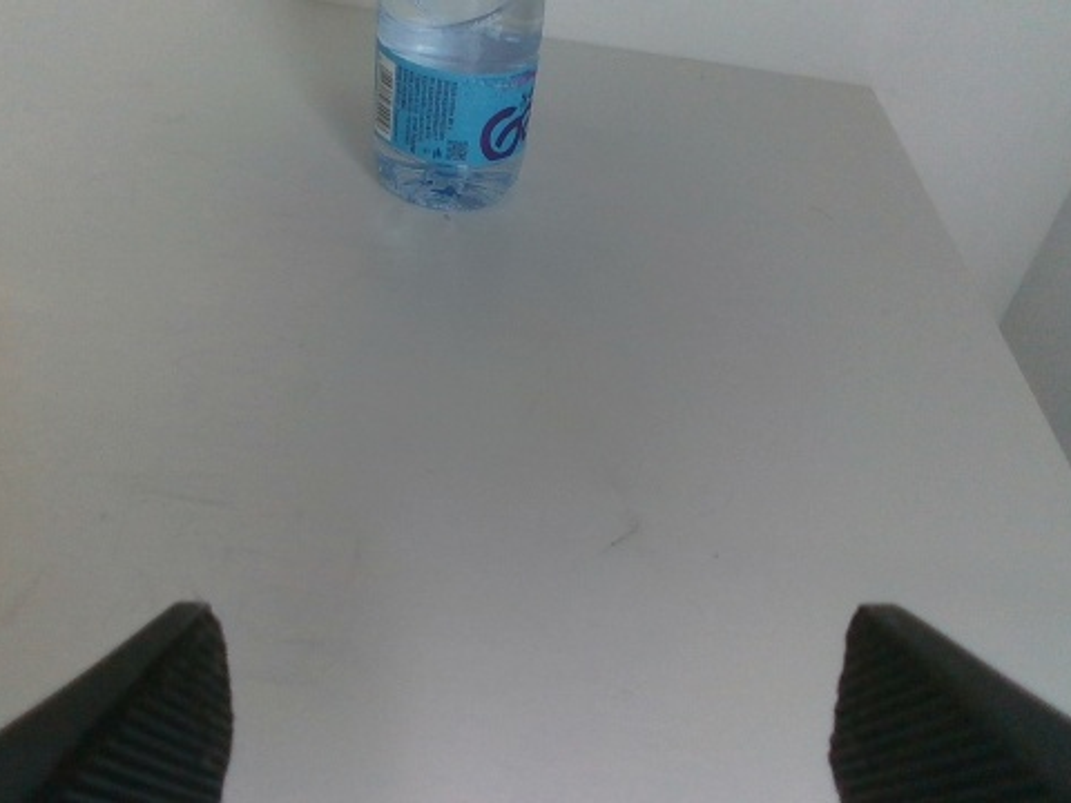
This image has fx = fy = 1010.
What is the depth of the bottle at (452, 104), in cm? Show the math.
Actual size ≈ 6.1 cm
Edges: (378, 104), (532, 104)
Size in pixels = 532 - 378 = 154 px
Depth = focal length * actual size / size in pixels = 1010 * 6.1 / 154 = 40.0 cm
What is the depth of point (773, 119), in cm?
56.4
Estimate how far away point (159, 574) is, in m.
0.266
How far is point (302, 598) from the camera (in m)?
0.266
